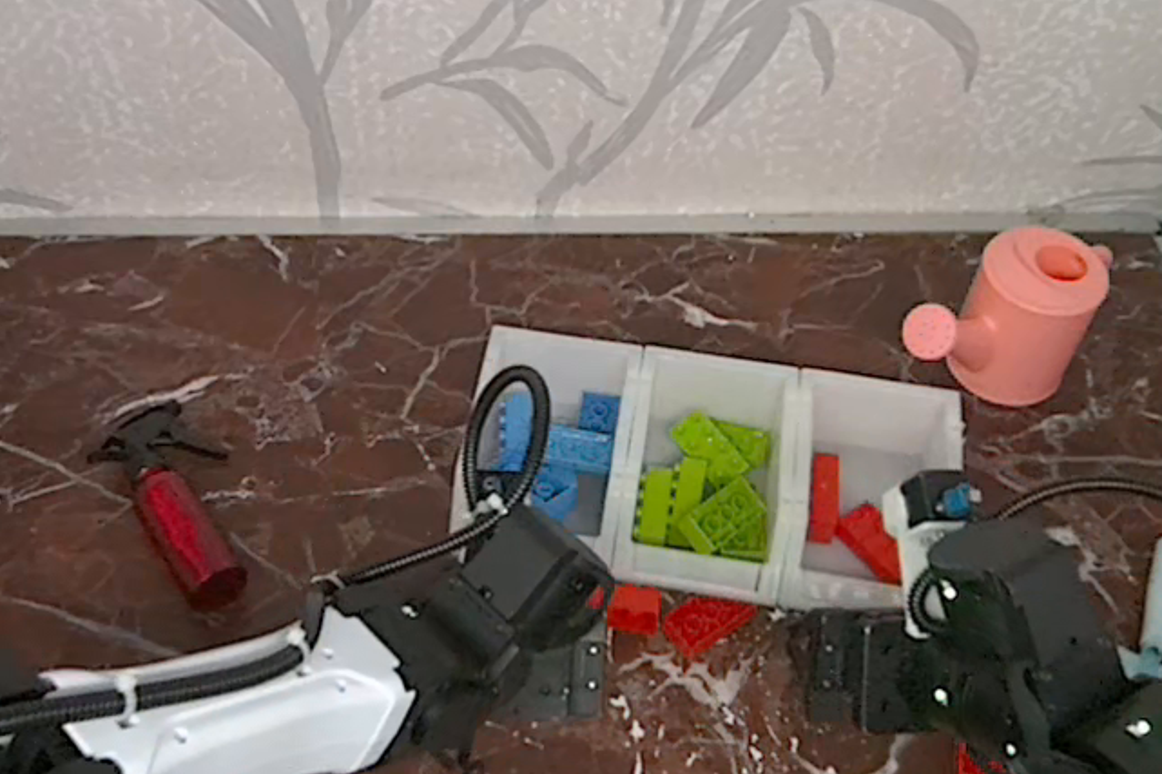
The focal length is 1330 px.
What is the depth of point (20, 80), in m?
1.145
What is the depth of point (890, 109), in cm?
118.6
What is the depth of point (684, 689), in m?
0.944
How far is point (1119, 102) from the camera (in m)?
1.181
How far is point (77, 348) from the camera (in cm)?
114.8
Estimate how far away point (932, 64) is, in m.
1.146
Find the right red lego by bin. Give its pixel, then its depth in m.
(695, 628), 0.953 m
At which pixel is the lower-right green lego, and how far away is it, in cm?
(691, 528), 96.8 cm
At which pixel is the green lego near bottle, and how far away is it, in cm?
(657, 488), 101.7 cm
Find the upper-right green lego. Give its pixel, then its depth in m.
(700, 435), 1.058 m
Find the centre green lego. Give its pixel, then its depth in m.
(735, 521), 0.982 m
